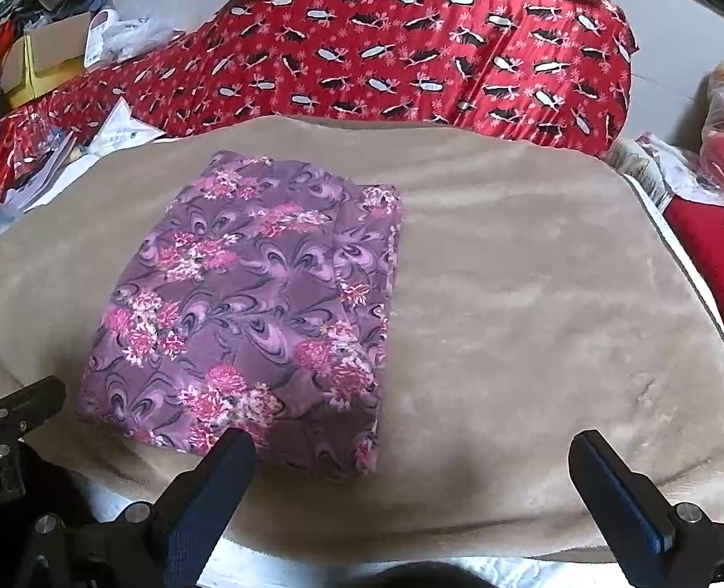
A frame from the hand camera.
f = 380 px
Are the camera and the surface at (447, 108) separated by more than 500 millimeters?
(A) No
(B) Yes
B

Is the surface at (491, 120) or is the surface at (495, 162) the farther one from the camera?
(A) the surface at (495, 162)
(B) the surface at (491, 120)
B

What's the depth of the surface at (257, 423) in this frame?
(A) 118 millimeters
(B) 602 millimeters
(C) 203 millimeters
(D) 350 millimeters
C

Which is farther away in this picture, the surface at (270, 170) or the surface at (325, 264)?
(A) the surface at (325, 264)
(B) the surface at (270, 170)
B

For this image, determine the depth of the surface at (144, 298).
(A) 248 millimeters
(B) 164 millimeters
A

